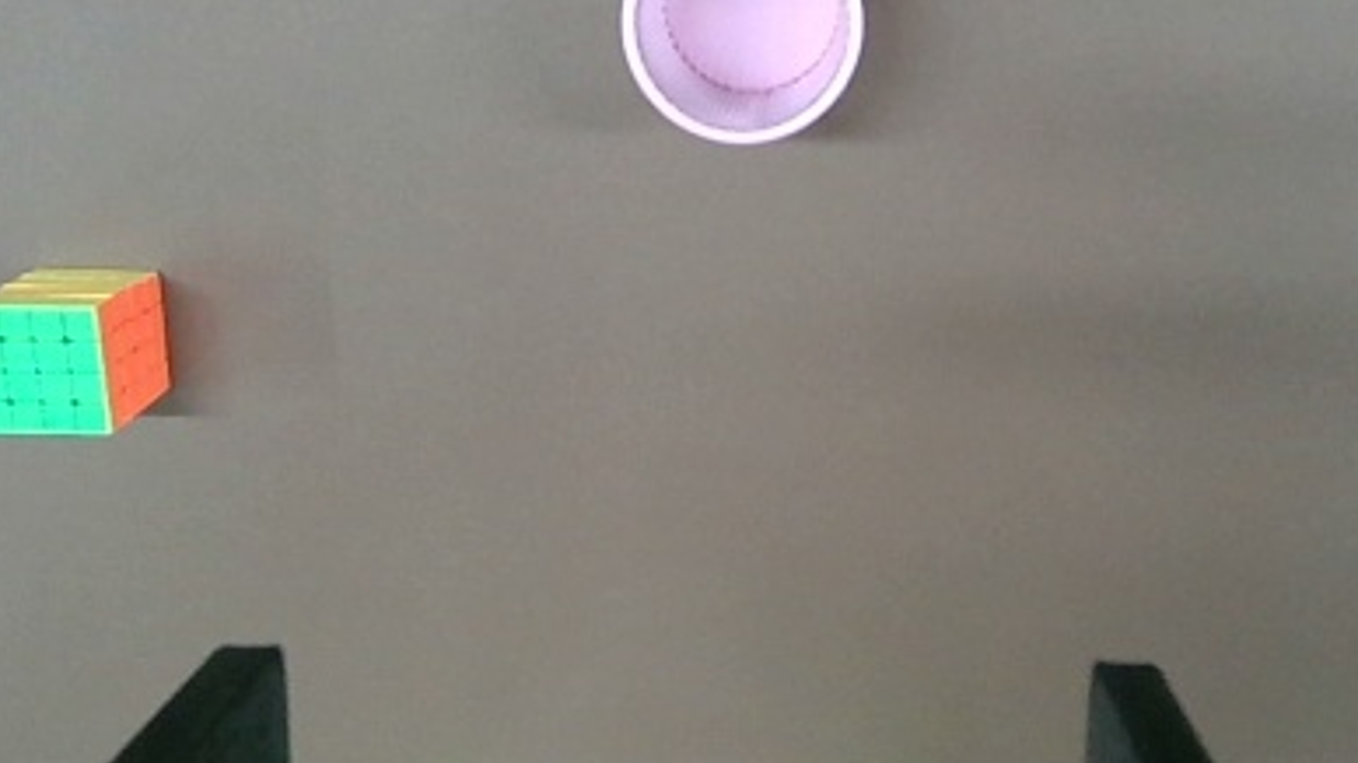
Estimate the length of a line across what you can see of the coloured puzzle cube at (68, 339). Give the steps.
Actual size ≈ 7.3 cm
Edge pixels: (68, 271), (68, 432)
Size in the image = 432 - 271 = 161 px
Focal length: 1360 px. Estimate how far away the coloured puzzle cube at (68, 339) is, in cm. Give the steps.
Depth = focal length × actual size / size in the image = 1360 × 7.3 / 161 = 61.7 cm
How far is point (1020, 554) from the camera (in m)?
0.66
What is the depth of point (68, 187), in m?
0.62
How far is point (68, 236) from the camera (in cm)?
63.1
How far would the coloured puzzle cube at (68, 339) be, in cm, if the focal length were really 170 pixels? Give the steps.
Depth = focal length × actual size / size in the image = 170 × 7.3 / 161 = 7.7 cm
